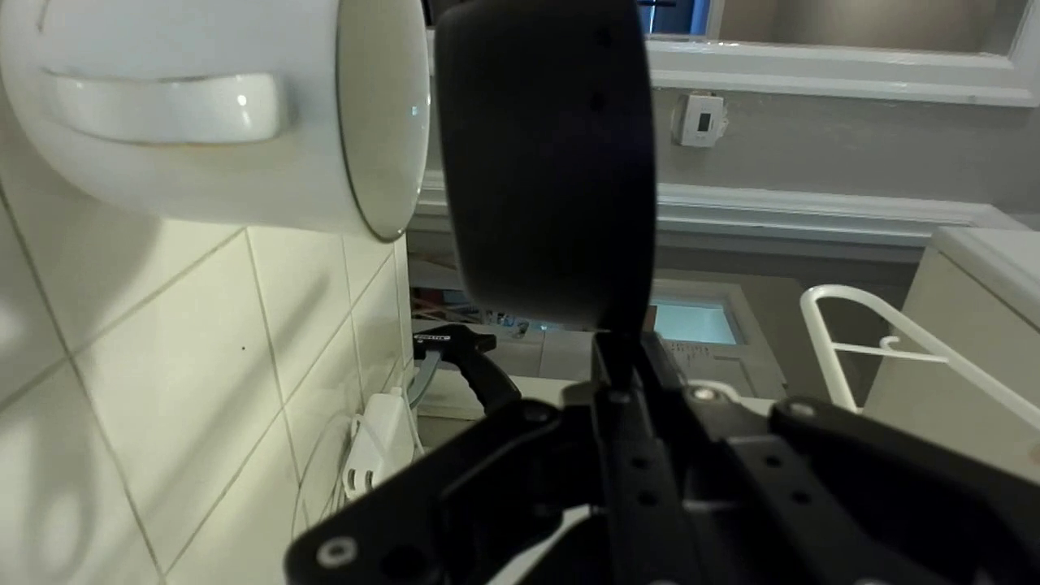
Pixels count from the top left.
Query: Tell me how wide the white plug box near (699,119) is. Measure in meters. Digits only.
Result: 0.13
Query: How far off is the white plug box near (699,119) from whoever took this picture? Measure in meters. Digits only.
Result: 1.46
